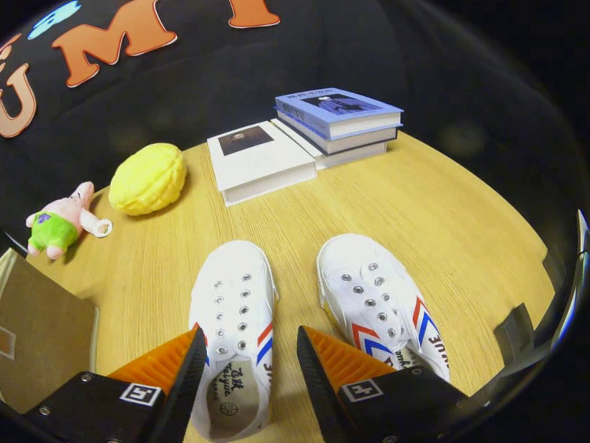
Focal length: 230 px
Is point 347,392 nearer the camera than point 167,94 is?

yes

Give a pixel on a white book, and its distance along the optical axis in cm.

258,160, 39 cm

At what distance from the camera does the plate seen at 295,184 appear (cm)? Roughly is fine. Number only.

no plate visible

Which is farther from the spot the photo was taken from, point 215,191 or point 371,310?

point 215,191

Is point 438,144 or the yellow plush the nearer one?

yellow plush

